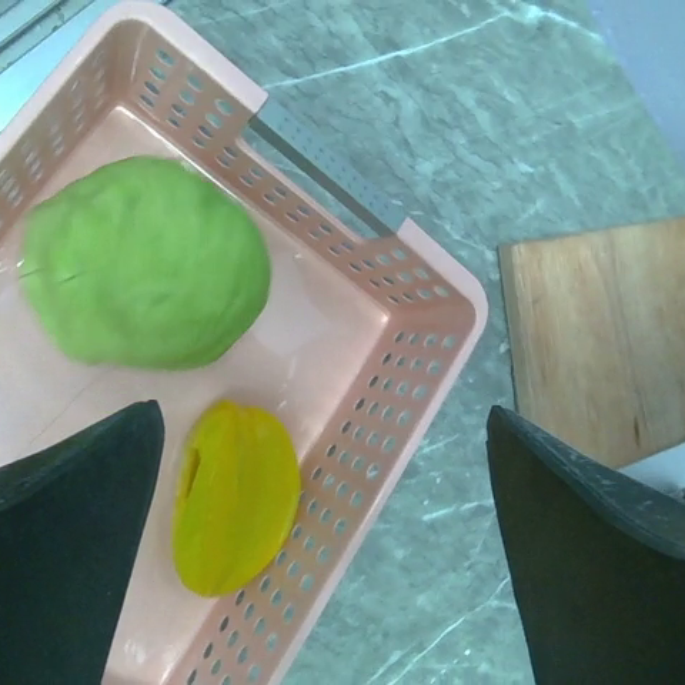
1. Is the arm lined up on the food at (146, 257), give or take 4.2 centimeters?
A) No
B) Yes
A)
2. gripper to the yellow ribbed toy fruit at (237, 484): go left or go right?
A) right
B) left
B)
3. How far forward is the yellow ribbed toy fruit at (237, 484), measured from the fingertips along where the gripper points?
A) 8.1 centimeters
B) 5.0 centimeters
B)
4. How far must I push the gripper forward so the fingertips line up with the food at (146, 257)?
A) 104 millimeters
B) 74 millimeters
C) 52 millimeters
A)
